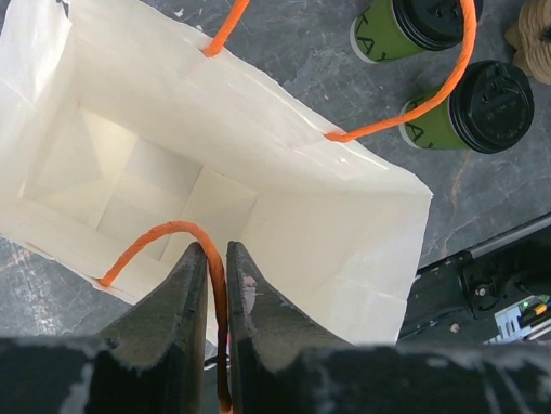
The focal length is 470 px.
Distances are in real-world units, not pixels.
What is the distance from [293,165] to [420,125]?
26.4cm

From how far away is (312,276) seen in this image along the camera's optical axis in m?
0.31

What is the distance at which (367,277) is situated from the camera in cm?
27.1

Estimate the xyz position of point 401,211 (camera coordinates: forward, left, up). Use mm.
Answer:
(263, -67, -2)

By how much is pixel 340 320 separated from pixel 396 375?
0.805 feet

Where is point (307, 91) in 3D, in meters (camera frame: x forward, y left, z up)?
(0.525, -0.035, 0.128)

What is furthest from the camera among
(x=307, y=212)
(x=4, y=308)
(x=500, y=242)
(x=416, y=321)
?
(x=500, y=242)

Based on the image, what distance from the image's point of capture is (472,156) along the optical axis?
0.61 meters

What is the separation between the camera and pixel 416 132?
0.54m

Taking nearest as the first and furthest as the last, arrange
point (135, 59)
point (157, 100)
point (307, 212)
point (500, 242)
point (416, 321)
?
point (135, 59), point (157, 100), point (307, 212), point (416, 321), point (500, 242)

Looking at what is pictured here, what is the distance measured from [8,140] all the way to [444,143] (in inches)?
17.00

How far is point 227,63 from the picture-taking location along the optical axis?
22.3 cm

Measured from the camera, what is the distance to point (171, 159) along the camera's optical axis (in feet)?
1.53

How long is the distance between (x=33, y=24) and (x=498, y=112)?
0.42 meters

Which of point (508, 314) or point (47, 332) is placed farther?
point (508, 314)

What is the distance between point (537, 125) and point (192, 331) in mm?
679

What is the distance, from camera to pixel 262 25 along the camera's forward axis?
50.4cm

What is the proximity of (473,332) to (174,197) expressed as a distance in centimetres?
40.3

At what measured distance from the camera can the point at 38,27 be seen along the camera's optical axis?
20.9 centimetres

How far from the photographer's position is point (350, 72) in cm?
54.4

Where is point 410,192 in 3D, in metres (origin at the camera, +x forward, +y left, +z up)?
(0.260, -0.071, 0.008)

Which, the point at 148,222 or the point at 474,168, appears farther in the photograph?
the point at 474,168

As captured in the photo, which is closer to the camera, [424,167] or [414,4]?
[414,4]
